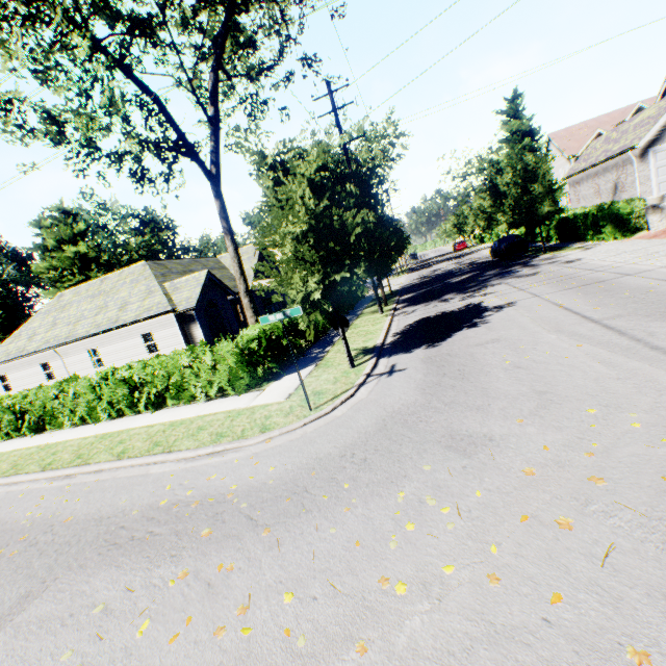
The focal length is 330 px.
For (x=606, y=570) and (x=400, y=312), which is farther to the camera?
(x=400, y=312)

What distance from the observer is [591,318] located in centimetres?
812

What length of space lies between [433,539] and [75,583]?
15.1ft

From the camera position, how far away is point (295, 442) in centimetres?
629

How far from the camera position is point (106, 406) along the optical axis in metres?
11.5

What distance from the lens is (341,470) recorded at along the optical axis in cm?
498

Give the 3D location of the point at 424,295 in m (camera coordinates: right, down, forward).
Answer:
(5.45, -2.27, 19.94)

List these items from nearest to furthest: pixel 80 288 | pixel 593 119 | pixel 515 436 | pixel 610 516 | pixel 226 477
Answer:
pixel 610 516, pixel 515 436, pixel 226 477, pixel 80 288, pixel 593 119

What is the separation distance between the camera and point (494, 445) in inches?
178

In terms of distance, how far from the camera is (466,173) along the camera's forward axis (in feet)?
217

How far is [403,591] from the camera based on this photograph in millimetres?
2941

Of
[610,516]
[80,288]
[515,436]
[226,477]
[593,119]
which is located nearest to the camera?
[610,516]

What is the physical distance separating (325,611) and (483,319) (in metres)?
9.72

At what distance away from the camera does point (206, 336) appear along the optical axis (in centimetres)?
2194

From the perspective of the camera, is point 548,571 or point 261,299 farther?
point 261,299

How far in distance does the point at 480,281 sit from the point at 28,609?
19.9m

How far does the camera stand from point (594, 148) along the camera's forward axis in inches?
1087

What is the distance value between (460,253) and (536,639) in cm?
5238

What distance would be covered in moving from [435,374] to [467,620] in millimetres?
5296

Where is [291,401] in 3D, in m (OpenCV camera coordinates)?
(-1.03, 1.70, 8.32)

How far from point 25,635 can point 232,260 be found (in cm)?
1446

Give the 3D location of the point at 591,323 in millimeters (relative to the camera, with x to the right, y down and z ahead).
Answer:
(6106, -233, 7863)

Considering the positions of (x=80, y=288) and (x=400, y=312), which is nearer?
(x=400, y=312)
